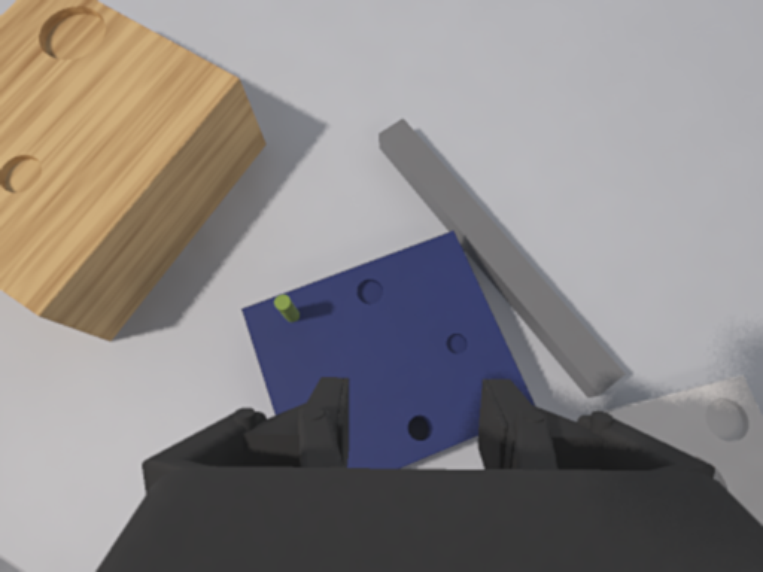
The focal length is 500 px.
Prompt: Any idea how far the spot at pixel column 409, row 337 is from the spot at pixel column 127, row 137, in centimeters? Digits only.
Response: 15.3

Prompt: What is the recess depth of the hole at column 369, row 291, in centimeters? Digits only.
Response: 0.4

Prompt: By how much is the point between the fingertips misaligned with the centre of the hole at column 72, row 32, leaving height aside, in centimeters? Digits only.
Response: 23.7

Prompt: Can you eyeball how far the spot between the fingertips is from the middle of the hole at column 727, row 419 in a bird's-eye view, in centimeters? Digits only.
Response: 14.4

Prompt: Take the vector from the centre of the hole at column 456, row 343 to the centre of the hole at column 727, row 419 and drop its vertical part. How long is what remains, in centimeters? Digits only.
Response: 12.5

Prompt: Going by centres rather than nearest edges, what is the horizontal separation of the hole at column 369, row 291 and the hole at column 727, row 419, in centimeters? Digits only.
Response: 16.9

